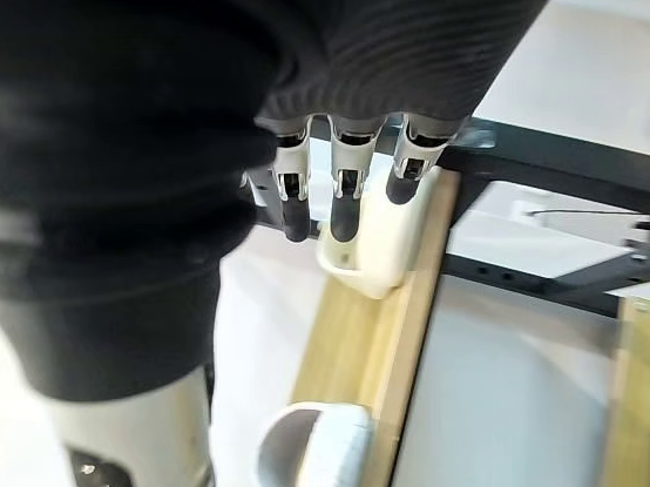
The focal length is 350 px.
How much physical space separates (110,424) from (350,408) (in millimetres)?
193

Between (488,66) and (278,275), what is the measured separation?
454 millimetres

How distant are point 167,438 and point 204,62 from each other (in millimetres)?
60

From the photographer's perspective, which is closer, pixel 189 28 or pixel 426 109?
pixel 189 28

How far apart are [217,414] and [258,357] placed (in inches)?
3.63

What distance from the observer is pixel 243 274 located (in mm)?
511

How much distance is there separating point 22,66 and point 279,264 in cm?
47.6

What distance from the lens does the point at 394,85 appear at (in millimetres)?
68

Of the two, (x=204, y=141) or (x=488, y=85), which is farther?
(x=488, y=85)

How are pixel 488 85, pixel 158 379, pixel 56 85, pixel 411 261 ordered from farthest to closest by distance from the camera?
pixel 411 261, pixel 488 85, pixel 158 379, pixel 56 85

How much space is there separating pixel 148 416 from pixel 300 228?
115mm

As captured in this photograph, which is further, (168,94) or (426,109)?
(426,109)

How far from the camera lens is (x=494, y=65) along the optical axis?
0.070 metres

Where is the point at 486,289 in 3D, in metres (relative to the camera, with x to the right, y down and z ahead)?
(0.208, 0.059, 0.459)

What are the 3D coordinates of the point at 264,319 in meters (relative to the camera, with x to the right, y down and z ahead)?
(-0.085, 0.107, 0.492)

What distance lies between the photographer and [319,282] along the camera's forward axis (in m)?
0.494

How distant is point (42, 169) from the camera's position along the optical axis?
0.040m

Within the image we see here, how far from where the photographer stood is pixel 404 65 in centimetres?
6.2

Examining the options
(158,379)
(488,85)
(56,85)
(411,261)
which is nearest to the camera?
(56,85)

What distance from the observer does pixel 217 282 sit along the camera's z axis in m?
0.062

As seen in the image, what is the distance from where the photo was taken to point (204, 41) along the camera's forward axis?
0.041 meters

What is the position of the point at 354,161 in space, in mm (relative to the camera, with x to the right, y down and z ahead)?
(11, -31, 135)

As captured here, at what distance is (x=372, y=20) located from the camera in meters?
0.052
